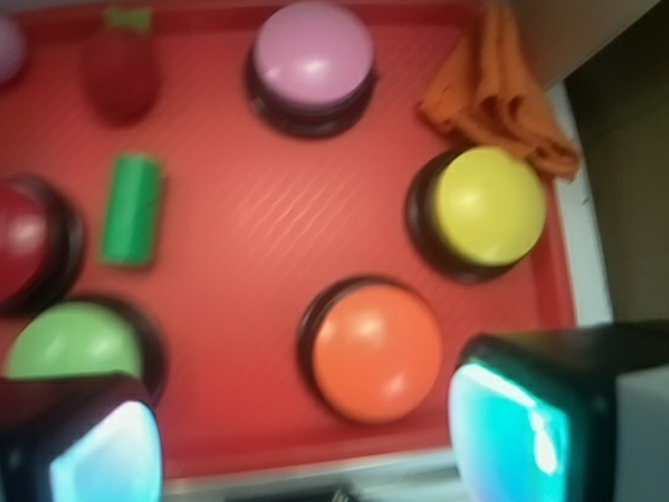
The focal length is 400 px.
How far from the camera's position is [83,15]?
0.848 feet

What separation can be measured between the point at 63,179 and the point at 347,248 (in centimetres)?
20.5

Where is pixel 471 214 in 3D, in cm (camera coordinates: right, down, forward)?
(8.7, -2.3, 25.6)

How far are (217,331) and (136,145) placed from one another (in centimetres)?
14.3

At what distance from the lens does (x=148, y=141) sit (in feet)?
0.886

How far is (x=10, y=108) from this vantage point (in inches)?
10.22

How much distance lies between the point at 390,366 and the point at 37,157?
10.96 inches

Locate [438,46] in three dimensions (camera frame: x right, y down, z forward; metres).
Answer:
(0.082, -0.160, 0.310)

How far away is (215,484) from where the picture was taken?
0.241 meters

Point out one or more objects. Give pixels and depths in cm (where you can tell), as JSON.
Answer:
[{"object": "rag", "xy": [492, 87]}, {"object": "orange button", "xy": [377, 350], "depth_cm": 23.4}, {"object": "yellow button", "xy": [489, 207], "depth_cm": 25.7}]

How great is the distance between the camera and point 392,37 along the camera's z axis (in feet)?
1.008

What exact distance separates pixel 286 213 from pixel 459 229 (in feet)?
0.377

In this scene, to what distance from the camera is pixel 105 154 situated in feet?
0.870

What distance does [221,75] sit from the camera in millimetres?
285

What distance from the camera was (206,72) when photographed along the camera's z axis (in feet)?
0.930
